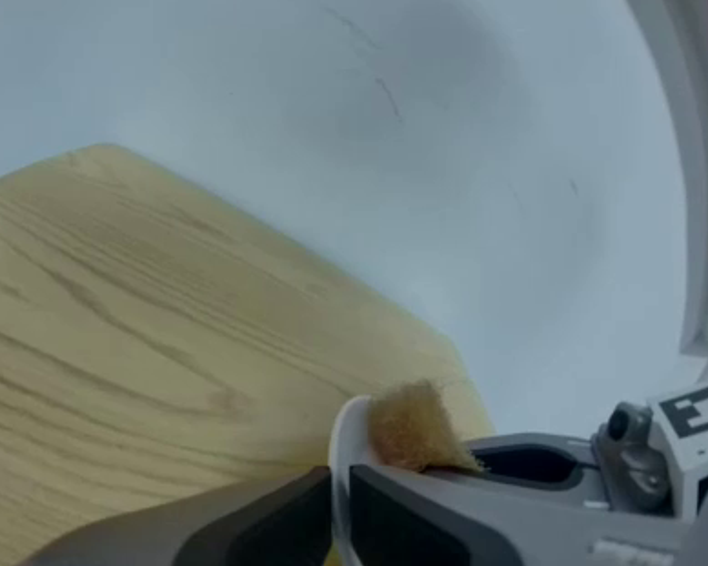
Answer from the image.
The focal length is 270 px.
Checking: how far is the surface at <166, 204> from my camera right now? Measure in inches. 8.8 in
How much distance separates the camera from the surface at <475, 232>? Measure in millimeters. 390 mm
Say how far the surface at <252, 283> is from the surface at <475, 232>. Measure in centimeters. 32.1 cm
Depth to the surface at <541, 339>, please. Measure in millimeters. 535 mm
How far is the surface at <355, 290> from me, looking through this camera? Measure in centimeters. 35.6 cm
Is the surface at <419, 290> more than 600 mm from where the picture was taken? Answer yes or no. No
